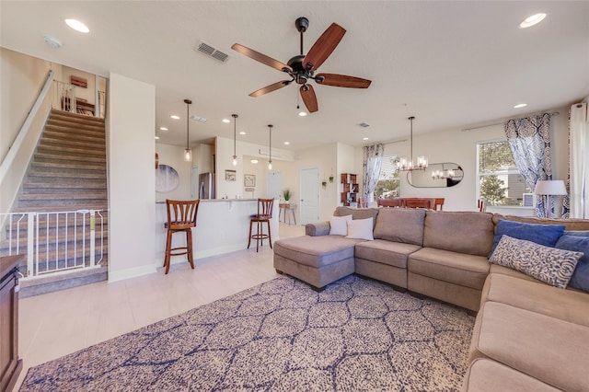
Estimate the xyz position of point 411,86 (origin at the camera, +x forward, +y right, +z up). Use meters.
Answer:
(3.19, 1.73, 1.63)

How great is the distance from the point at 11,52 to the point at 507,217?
6.66 metres

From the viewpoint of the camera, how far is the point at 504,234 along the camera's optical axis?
2211mm

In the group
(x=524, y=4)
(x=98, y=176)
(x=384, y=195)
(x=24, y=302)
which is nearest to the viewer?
(x=524, y=4)

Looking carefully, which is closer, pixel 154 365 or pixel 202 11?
pixel 154 365

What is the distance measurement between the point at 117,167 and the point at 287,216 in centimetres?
582

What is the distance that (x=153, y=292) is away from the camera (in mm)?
2525

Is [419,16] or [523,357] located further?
[419,16]

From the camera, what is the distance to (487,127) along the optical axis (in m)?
4.87

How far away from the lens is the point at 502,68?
8.93 ft

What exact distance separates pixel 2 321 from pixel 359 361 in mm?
2058

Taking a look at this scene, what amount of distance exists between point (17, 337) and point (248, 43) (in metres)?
2.92

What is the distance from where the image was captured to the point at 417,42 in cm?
227

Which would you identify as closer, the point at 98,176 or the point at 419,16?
the point at 419,16

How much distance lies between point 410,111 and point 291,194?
4754 mm

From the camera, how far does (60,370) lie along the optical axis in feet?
4.64

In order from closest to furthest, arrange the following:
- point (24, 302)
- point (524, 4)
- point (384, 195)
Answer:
point (524, 4), point (24, 302), point (384, 195)

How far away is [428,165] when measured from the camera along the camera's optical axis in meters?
5.70

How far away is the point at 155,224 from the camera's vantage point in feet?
11.0

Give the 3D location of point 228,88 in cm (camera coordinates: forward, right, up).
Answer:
(328, -100, 163)

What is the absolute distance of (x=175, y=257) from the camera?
355 cm

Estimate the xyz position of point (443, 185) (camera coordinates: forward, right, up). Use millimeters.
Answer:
(5512, 3791, 270)

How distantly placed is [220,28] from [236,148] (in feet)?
14.6
